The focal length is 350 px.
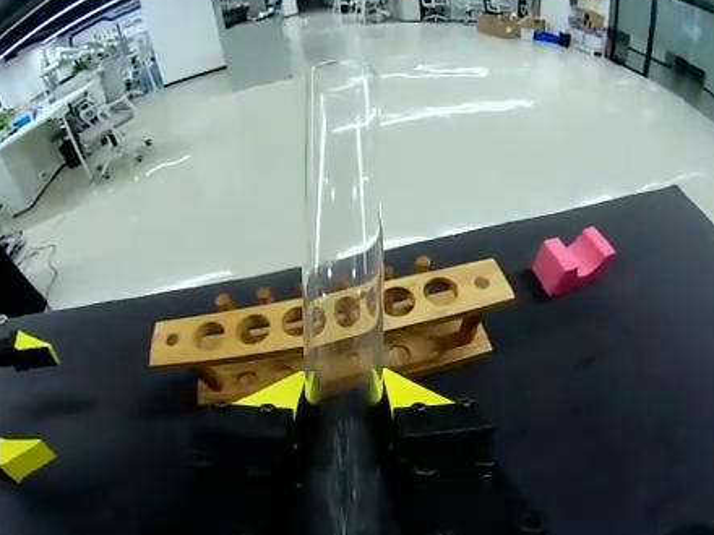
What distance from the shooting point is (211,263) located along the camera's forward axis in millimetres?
1487

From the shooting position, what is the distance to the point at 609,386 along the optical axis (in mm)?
223

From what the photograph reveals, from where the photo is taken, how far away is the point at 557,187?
1.75 m

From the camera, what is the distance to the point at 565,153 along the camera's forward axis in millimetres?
2001

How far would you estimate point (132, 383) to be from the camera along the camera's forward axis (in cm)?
25.6

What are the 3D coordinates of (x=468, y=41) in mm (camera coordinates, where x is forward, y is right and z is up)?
(4059, 1658, 3314)

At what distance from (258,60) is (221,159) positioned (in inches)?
63.61

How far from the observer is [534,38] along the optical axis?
4356 millimetres

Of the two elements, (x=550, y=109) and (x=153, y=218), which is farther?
(x=550, y=109)

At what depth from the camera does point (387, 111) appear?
2.48 meters

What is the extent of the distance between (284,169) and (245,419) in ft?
6.73

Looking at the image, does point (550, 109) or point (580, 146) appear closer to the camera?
point (580, 146)

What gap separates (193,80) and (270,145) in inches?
115.64

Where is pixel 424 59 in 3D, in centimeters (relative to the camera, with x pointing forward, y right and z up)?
(342.8, 79.9, 243.1)

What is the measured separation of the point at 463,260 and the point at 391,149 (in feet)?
6.21

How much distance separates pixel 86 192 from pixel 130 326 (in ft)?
9.05

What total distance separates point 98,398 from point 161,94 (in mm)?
4825

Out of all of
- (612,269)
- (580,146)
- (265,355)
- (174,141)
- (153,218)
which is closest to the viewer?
(265,355)

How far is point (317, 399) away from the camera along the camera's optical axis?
0.10m

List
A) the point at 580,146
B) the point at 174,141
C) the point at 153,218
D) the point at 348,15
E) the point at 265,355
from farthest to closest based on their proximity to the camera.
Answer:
the point at 348,15
the point at 174,141
the point at 580,146
the point at 153,218
the point at 265,355

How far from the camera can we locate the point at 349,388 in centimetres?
10.0

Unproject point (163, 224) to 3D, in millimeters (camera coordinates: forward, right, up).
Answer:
(1718, -1101, 233)

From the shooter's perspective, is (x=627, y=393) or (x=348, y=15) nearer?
(x=627, y=393)
